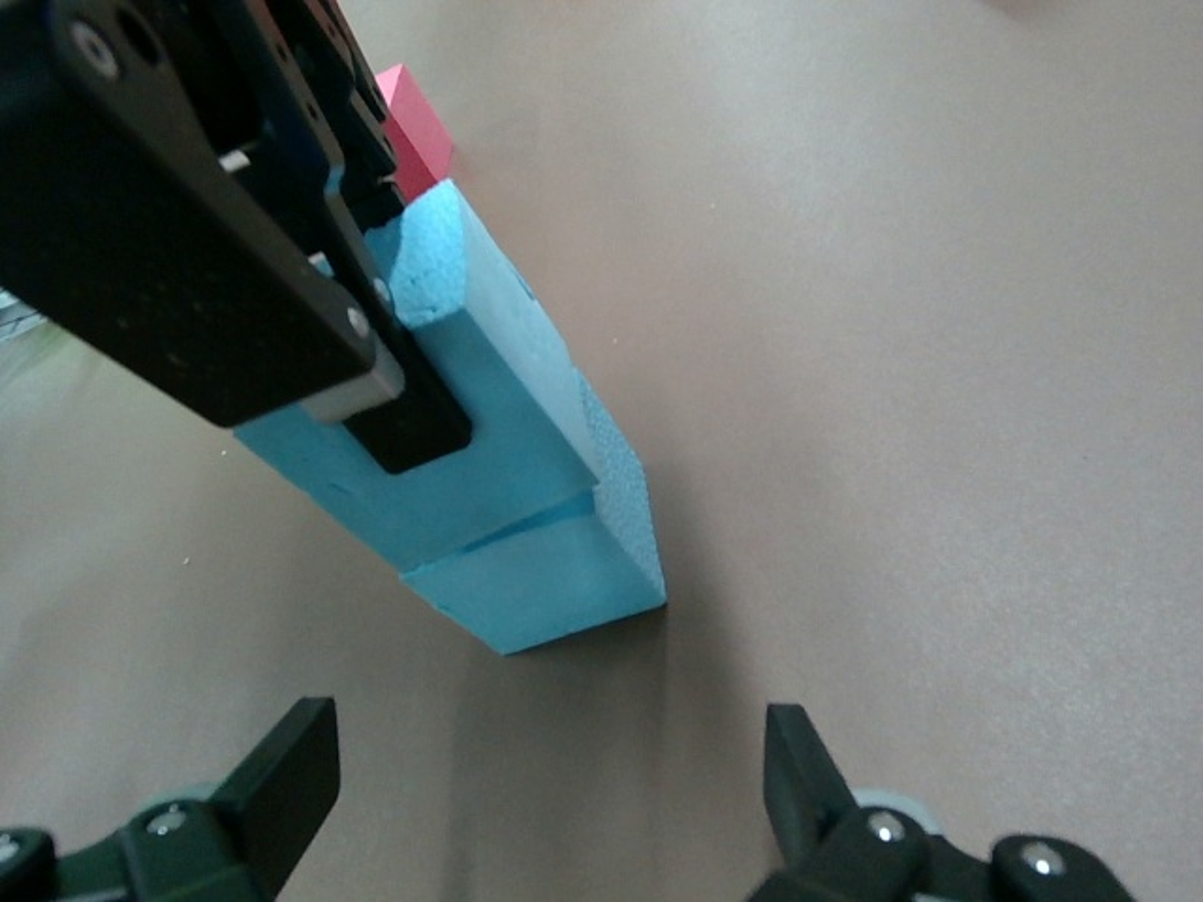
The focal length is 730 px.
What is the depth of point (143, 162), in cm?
8.4
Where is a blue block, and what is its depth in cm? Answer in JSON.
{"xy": [540, 502], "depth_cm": 18.3}
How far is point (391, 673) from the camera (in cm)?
26.2
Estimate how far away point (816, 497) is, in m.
0.234
